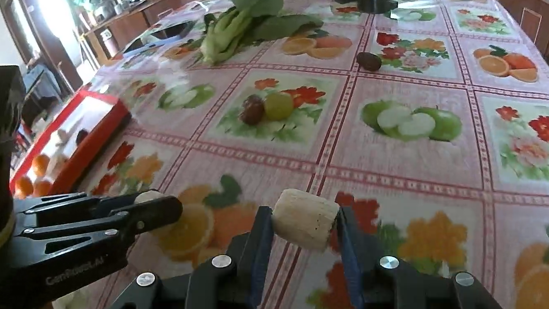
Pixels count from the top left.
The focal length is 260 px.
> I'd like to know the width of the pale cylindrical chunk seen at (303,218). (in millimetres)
About 27 millimetres.
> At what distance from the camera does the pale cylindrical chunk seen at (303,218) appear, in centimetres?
About 10.6 centimetres.
